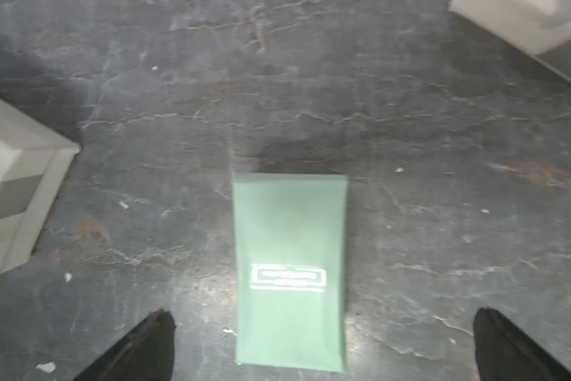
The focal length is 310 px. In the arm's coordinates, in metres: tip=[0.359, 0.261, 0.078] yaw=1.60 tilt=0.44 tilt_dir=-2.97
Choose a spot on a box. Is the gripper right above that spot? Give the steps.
Box: pixel (291, 270)
Where the gripper would land: (333, 273)
Error right in the image ≈ -0.019 m
Error up in the image ≈ 0.001 m
Image right, in the arm's axes = (cos(yaw), sin(yaw)) = (cos(1.60), sin(1.60)) = (-0.029, 1.000)
Image up, in the arm's axes = (-sin(yaw), cos(yaw)) = (-1.000, -0.029)
Move = error right · image right + error up · image up = -0.019 · (-0.029, 1.000) + 0.001 · (-1.000, -0.029) = (0.000, -0.019) m
New position = tip + move = (0.359, 0.261) + (0.000, -0.019) = (0.359, 0.242) m
Length of the move = √(0.000² + (-0.019)²) = 0.019 m
Lined up (within 0.02 m)? 0.019 < 0.02, so yes
